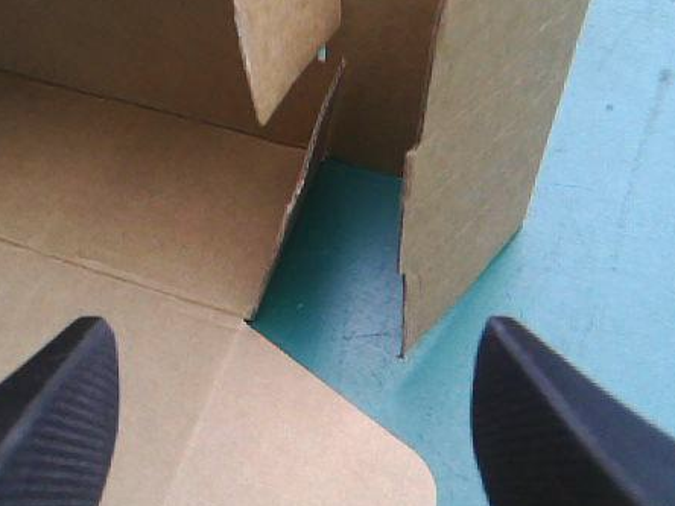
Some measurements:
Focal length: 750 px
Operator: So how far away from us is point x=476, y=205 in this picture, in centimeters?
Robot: 29.0 centimeters.
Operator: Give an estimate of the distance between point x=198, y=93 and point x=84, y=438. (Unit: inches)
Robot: 11.5 inches.
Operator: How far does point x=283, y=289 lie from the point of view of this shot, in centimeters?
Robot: 34.8 centimeters.
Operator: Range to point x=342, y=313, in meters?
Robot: 0.342 meters.
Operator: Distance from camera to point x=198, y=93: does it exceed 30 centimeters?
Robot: Yep.
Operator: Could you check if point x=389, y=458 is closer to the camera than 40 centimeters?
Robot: Yep.
